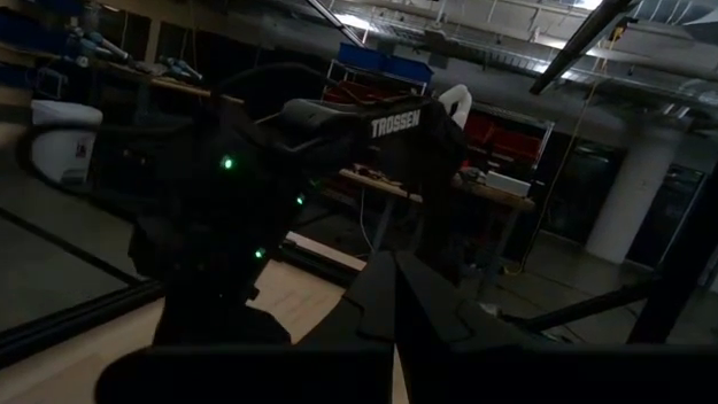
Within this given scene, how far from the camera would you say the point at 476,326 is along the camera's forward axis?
0.06 metres

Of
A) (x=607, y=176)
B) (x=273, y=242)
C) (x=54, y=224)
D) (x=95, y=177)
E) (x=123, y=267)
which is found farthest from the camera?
(x=607, y=176)

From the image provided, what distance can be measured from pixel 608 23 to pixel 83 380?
352.9cm

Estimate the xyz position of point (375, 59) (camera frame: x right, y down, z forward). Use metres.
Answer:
(0.174, -1.531, 3.987)

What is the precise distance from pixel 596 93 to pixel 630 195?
126.2cm

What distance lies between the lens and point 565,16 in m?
3.75

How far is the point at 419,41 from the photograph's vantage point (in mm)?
4639

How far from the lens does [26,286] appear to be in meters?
1.78

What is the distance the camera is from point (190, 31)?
15.464ft

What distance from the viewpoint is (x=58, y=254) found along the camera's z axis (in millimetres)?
2106

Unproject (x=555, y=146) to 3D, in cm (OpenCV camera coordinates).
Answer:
(235.5, -66.7, 442.9)

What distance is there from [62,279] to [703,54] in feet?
17.16

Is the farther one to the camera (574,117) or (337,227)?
(574,117)

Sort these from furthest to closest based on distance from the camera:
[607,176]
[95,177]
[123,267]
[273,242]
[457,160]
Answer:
[607,176] > [95,177] > [123,267] > [457,160] > [273,242]

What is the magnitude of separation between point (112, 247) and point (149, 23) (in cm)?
337.8

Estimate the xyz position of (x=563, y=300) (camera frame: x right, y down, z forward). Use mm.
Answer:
(1865, 895, 3352)

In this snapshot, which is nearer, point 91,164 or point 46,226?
point 46,226

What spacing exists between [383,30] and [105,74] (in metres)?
3.11

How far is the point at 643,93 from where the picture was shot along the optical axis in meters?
4.09

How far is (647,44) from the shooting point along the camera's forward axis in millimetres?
3522

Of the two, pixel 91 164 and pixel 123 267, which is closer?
pixel 123 267

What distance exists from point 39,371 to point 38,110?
10.799ft

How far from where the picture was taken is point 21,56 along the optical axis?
12.594 ft
